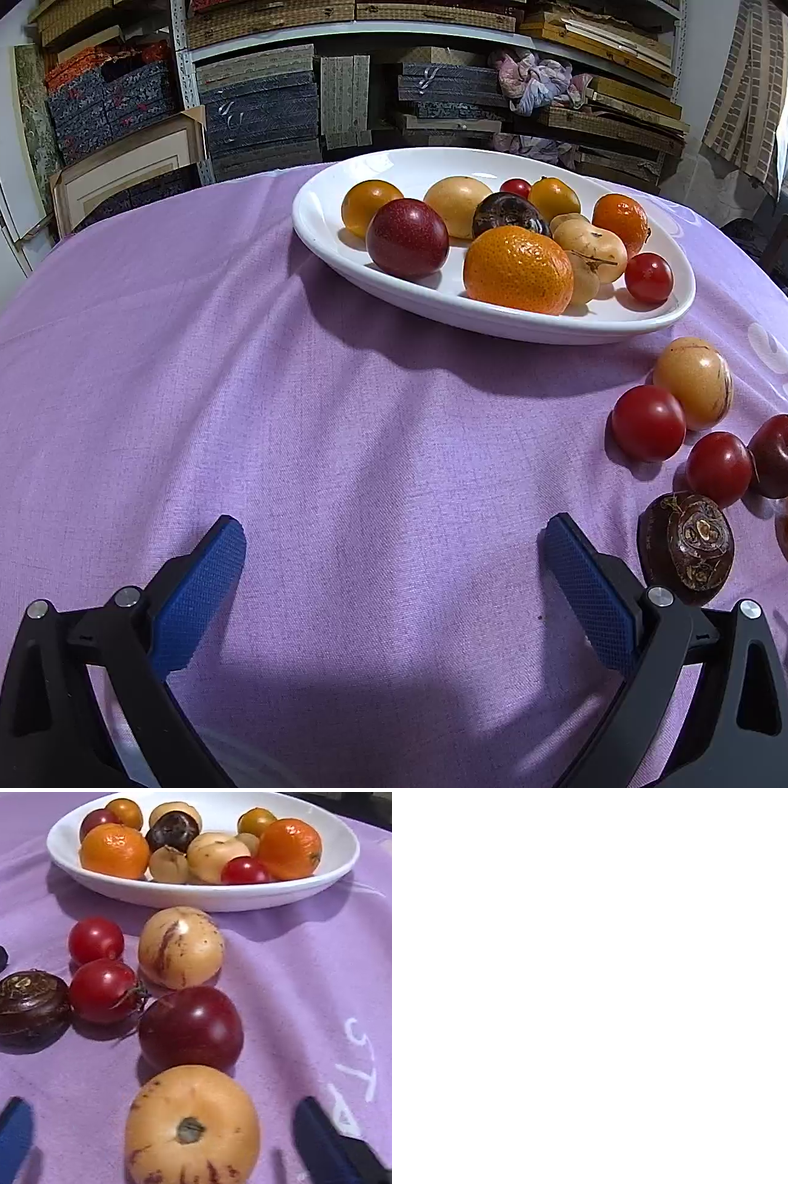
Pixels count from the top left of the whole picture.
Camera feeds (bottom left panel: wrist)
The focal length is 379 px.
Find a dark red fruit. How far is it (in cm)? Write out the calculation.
Position in the image: (190, 1029)
Edges: (138, 1027), (243, 1029)
Apparent size = sqrt((243 - 138)**2 + (1029 - 1027)**2) = 105 px
True size ~ 4.1 cm
Depth = focal length * true size / apparent size = 379 * 4.1 / 105 = 14.8 cm
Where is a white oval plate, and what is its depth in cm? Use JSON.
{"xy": [205, 900], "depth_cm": 21.0}
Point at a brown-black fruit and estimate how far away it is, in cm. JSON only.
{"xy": [26, 1008], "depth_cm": 16.7}
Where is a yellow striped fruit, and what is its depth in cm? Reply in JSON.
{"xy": [192, 1134], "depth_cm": 10.7}
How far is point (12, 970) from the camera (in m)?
0.215
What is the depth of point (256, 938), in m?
0.230
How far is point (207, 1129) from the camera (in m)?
0.107
